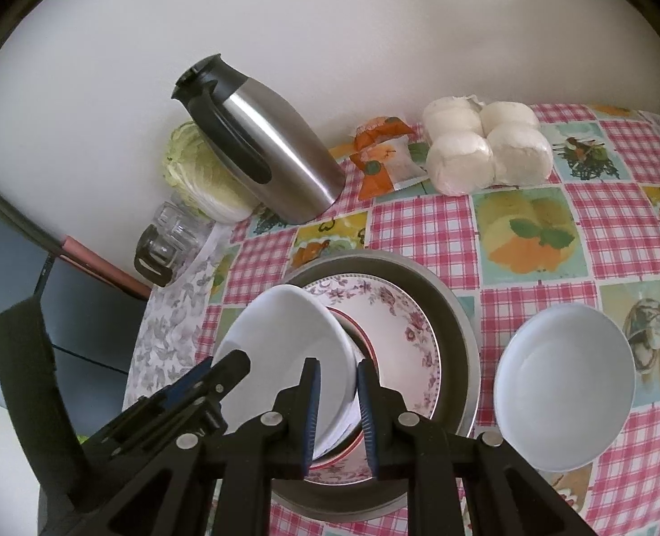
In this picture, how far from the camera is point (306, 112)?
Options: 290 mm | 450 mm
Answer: 450 mm
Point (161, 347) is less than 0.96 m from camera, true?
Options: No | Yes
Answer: Yes
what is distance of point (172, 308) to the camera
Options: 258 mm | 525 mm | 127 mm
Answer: 525 mm
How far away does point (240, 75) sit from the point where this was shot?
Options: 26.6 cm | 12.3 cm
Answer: 26.6 cm
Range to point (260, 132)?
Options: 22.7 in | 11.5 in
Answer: 11.5 in
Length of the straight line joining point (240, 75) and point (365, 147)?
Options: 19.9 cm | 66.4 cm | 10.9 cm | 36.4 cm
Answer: 19.9 cm
